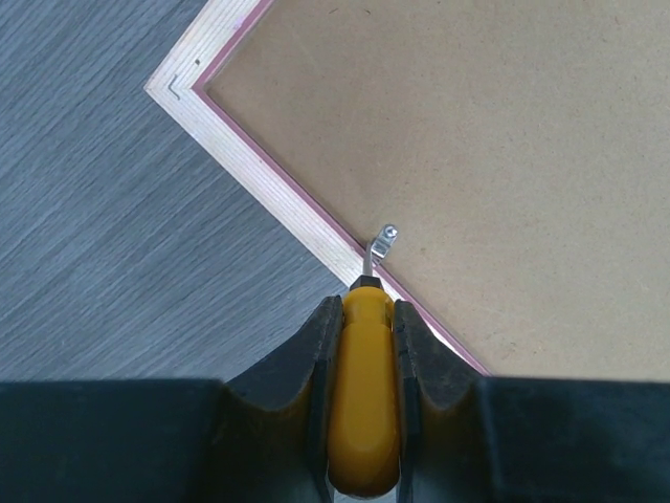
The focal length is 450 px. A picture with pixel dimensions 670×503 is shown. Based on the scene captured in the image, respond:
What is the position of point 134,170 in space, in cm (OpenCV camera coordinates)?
(-9.8, -4.0, 23.1)

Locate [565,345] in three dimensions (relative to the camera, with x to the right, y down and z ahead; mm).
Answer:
(115, 47, 215)

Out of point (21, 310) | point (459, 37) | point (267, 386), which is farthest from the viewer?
point (21, 310)

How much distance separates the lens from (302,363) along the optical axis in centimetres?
9.1

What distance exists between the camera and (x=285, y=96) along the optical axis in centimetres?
20.0

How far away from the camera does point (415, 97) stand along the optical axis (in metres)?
0.191

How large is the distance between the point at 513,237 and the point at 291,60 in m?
0.125

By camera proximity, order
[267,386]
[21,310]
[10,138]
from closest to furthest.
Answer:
[267,386] < [10,138] < [21,310]

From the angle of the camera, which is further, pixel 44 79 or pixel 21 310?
pixel 21 310

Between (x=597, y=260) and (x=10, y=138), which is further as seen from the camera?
(x=10, y=138)

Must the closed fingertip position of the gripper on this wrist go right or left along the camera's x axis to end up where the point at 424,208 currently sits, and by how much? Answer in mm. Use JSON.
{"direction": "right", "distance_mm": 31}

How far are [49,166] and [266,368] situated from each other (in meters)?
0.207

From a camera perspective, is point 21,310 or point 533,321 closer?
point 533,321

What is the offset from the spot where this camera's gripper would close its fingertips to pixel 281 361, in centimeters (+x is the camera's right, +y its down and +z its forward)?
(-2.1, 0.3, -5.6)

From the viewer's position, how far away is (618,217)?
19.1 centimetres

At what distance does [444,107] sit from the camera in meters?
0.190

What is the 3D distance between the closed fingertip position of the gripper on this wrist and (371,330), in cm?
3.4

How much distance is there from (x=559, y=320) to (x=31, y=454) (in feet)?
0.729

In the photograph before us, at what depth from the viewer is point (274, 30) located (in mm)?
192

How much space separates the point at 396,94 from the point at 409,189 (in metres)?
0.041

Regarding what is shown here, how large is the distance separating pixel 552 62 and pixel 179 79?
6.07 inches

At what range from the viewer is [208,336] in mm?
254

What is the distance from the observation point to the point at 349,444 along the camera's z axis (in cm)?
8.3

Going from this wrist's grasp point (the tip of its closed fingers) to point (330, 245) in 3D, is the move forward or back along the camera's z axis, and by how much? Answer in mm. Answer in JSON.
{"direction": "forward", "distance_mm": 58}

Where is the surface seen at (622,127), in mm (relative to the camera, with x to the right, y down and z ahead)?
(121, -52, 180)

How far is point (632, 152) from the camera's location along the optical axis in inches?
7.16

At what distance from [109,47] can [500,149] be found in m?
0.182
